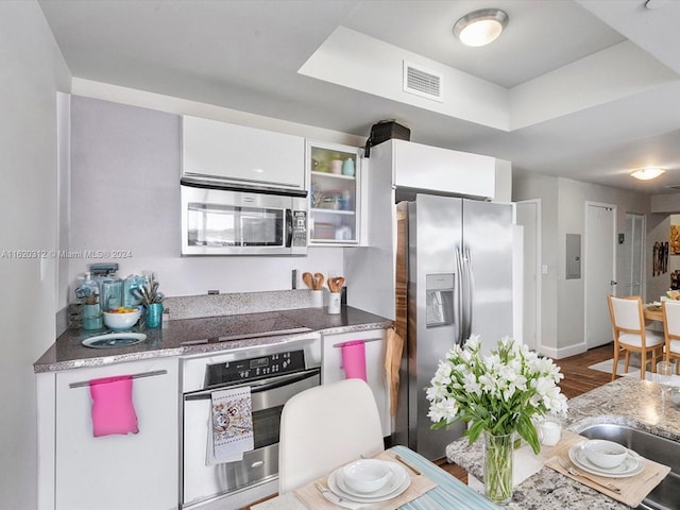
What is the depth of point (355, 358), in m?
2.303
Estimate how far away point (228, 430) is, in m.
1.866
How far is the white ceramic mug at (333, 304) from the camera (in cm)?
274.8
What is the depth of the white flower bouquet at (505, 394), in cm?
85.6
